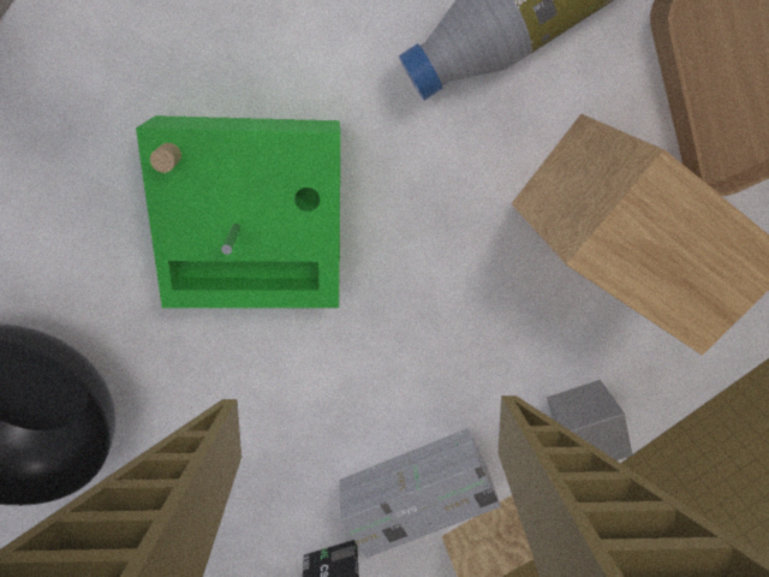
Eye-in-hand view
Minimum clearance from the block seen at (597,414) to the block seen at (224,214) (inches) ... 8.1
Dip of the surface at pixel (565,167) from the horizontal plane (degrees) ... 90
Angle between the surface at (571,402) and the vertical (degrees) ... 0
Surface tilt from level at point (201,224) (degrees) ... 0
